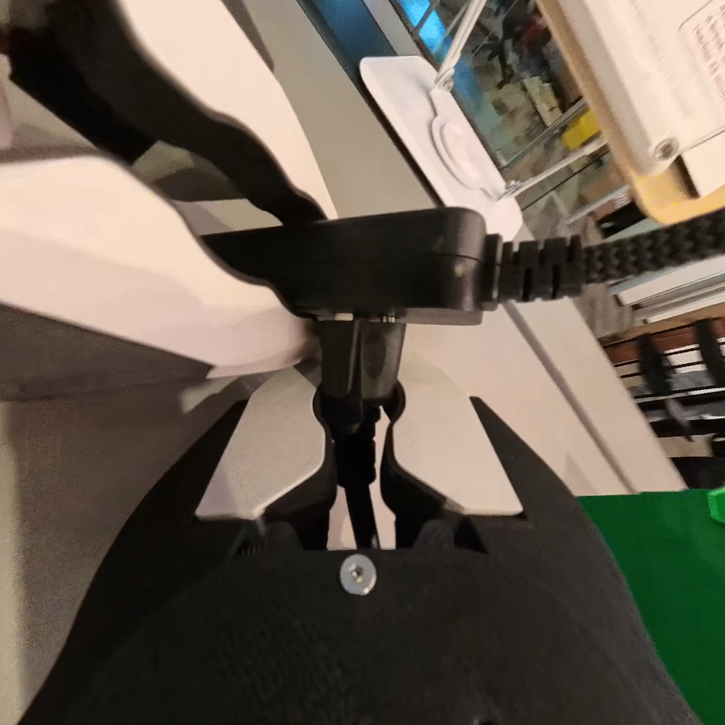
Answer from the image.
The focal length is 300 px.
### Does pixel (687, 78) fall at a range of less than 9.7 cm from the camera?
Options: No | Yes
No

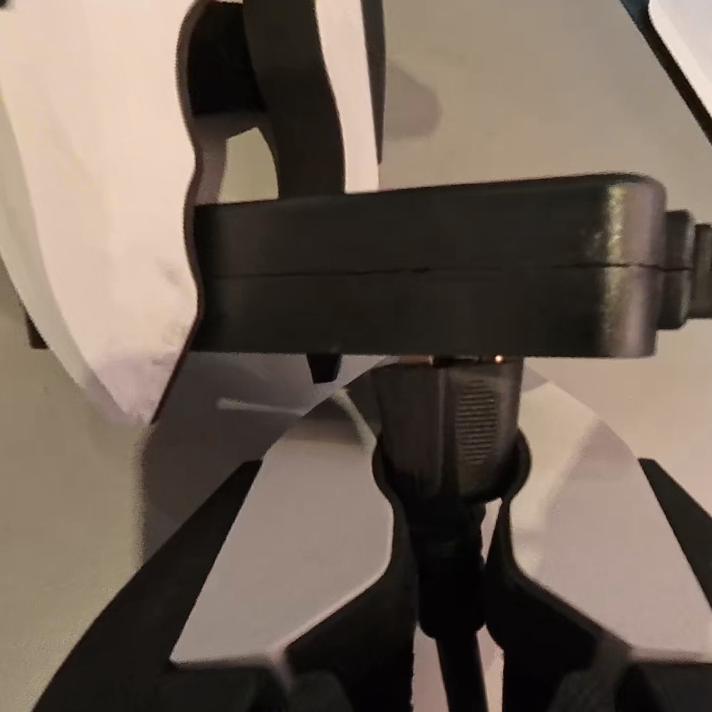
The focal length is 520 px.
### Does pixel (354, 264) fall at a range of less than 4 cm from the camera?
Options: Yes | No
No

